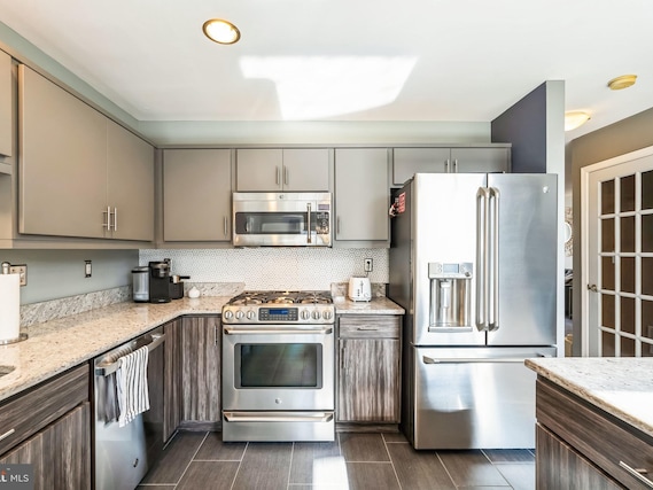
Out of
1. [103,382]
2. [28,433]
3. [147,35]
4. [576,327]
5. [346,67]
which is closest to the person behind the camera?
[28,433]

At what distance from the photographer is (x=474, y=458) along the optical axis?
210 cm

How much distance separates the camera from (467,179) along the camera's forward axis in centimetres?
210

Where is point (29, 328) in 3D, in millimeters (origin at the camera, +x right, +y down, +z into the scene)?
(-1665, 469, 1765)

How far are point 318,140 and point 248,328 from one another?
1.73 m

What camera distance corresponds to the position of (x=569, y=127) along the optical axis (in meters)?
2.92

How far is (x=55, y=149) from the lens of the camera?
1596 mm

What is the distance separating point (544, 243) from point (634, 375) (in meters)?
1.18

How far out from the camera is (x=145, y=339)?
183cm

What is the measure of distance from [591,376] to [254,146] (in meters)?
2.49

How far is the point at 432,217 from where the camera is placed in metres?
2.10

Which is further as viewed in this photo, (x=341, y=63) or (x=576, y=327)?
(x=576, y=327)

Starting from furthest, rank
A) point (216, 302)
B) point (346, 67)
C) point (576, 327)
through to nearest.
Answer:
point (576, 327) → point (216, 302) → point (346, 67)

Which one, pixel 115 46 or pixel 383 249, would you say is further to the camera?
pixel 383 249

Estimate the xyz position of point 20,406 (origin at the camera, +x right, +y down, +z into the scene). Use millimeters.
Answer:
(-1017, 537, 1045)

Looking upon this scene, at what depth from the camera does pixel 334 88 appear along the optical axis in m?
2.31

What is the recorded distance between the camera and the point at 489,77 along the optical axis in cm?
219

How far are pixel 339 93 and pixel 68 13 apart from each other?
1594 mm

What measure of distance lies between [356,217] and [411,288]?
798 millimetres

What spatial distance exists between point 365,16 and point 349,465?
8.40 ft

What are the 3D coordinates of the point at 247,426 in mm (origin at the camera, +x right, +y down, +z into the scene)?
(-546, 1249, 2194)

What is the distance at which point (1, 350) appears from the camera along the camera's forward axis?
4.49ft
